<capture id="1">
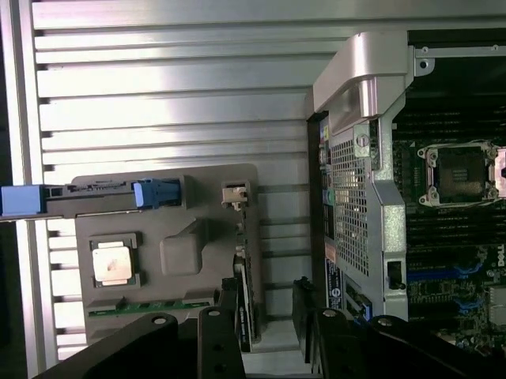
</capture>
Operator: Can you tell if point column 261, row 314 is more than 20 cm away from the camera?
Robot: yes
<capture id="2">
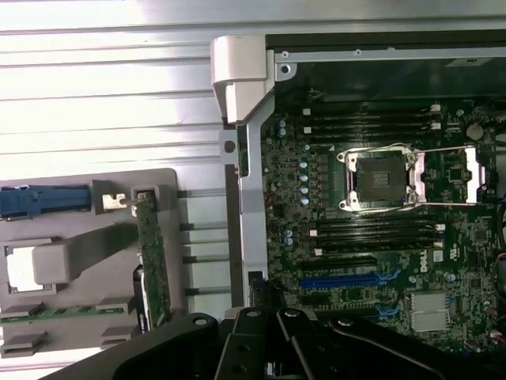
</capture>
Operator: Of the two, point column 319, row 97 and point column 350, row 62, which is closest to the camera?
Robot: point column 350, row 62
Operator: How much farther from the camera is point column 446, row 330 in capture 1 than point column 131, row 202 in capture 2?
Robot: 10.3 cm
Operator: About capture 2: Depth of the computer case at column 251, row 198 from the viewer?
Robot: 21.7 cm
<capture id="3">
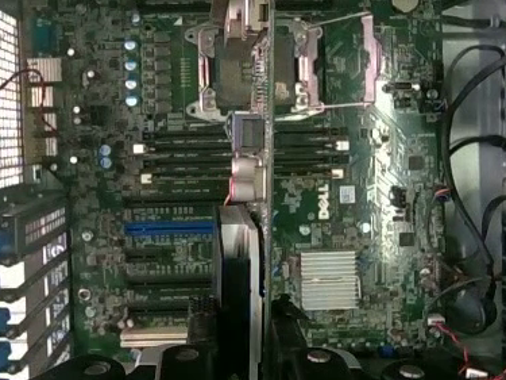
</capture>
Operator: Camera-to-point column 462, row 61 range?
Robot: 41.2 cm
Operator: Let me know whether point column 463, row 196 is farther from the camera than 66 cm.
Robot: no
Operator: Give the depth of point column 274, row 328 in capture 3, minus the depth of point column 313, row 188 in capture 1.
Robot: -22.5 cm
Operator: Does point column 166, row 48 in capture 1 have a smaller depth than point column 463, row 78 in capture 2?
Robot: no
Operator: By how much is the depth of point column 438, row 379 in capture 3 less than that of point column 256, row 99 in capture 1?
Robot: 27.5 cm
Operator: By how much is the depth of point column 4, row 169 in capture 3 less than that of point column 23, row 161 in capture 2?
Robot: 5.1 cm
